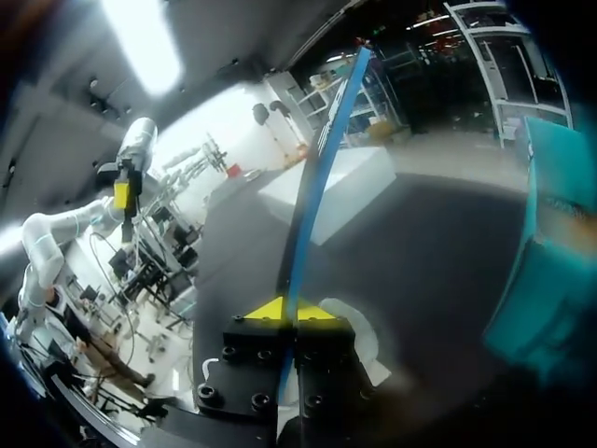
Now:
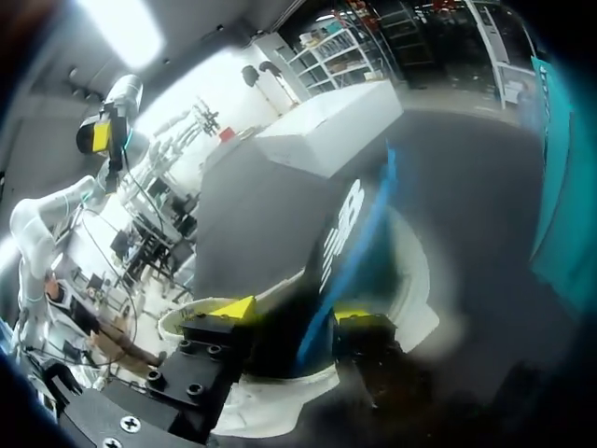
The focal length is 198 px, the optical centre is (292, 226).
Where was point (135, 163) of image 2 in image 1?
[146, 204]
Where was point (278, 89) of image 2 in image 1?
[286, 129]
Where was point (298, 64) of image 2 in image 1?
[307, 106]
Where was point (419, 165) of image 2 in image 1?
[399, 240]
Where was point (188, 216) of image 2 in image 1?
[190, 247]
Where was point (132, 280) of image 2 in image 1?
[127, 299]
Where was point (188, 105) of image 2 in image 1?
[199, 141]
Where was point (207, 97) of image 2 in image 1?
[217, 134]
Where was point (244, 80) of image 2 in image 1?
[255, 118]
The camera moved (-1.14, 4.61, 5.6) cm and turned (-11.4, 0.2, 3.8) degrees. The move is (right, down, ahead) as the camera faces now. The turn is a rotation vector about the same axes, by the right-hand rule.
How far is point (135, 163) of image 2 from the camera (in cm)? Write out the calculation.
Match in image 1: (146, 204)
Lens distortion: too large to triangulate
Estimated depth ≈ 40.7 cm
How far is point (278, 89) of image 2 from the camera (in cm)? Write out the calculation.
Match in image 1: (286, 129)
Lens distortion: too large to triangulate
Estimated depth ≈ 393.4 cm
